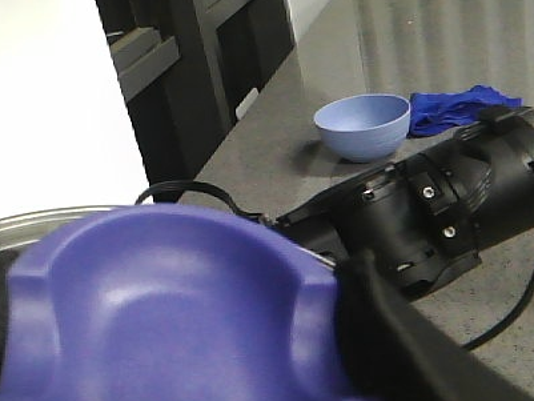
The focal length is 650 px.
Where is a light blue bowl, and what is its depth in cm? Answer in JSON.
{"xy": [364, 128], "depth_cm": 93.1}
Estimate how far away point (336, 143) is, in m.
0.971
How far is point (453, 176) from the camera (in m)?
0.318
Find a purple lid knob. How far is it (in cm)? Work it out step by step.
Pixel: (172, 328)
Endpoints: (8, 333), (333, 333)
Size in pixels = 333 - 8 = 325 px
Real size: about 4.7 cm
Distance from the camera = focal length * real size / size in pixels = 650 * 4.7 / 325 = 9.4 cm
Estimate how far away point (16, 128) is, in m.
0.705
